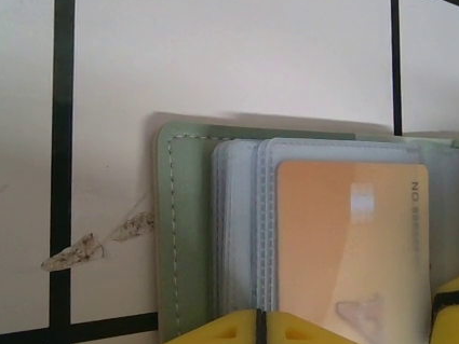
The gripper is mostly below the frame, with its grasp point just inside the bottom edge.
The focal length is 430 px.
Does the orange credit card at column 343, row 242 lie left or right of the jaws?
My answer: right.
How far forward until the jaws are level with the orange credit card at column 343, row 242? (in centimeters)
2 centimeters more.
